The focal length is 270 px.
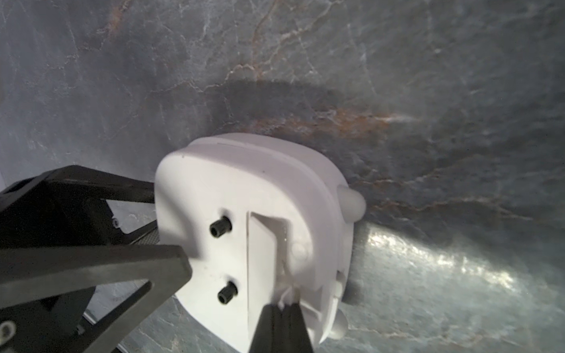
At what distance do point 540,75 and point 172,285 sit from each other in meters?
0.147

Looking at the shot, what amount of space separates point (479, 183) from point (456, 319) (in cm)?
5.5

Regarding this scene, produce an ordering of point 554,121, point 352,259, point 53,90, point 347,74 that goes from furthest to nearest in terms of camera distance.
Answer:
point 53,90
point 352,259
point 347,74
point 554,121

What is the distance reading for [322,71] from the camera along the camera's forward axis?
0.359 feet

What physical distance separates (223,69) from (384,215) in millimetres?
101

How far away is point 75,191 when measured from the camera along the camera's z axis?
0.141 meters

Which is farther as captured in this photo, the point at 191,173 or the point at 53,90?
the point at 53,90

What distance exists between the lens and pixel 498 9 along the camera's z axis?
7.9 cm

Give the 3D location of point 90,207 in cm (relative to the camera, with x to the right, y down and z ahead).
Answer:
(-10.7, 1.6, 14.6)

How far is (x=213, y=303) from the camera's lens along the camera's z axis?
0.125m

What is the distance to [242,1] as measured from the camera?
0.119 m

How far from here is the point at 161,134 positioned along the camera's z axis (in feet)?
0.576

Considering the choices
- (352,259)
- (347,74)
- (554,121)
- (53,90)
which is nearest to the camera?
(554,121)

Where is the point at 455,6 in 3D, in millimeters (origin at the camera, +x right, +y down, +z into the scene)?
(54, -49, 83)

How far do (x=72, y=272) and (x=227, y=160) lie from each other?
66mm

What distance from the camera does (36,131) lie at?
289 millimetres

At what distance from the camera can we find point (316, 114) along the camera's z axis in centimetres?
11.6

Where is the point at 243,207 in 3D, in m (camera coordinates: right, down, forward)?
(-0.014, 0.010, 0.097)

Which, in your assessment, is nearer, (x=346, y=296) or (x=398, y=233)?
(x=398, y=233)

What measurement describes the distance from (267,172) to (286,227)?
0.019 meters

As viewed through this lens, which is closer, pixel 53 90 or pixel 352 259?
pixel 352 259

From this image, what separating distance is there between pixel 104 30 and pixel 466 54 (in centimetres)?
20.9

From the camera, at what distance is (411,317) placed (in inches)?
4.76
